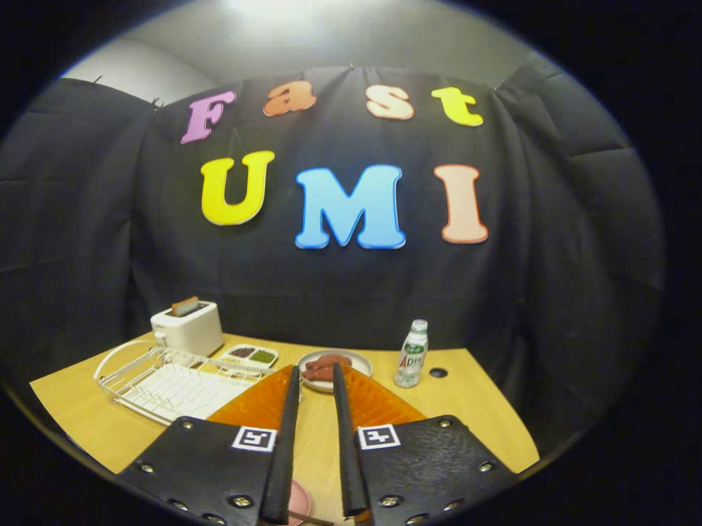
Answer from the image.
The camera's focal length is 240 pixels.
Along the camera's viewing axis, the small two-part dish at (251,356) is 56.9 centimeters out.
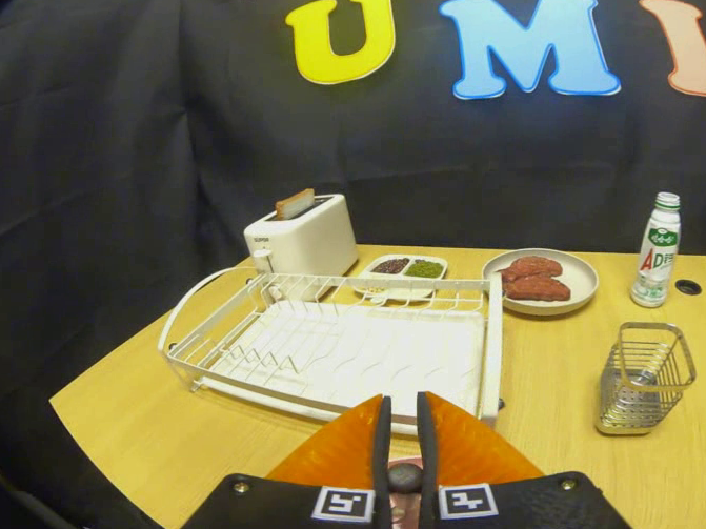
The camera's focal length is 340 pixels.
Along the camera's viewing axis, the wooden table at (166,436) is 32.9 centimeters out.
